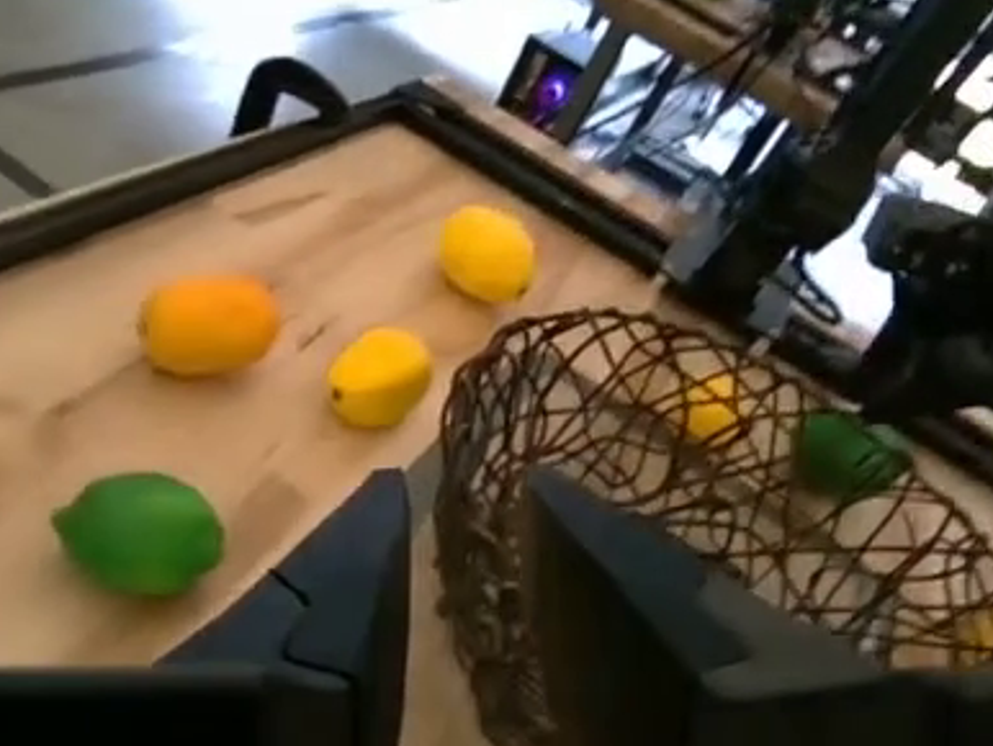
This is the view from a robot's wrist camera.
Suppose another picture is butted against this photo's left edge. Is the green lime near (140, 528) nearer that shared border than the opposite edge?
yes
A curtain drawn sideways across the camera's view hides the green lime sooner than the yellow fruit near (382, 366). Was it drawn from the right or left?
left
